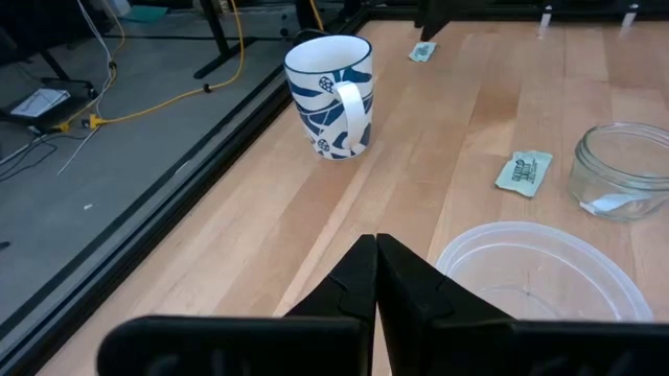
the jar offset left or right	19.7 cm to the right
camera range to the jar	24.7 cm
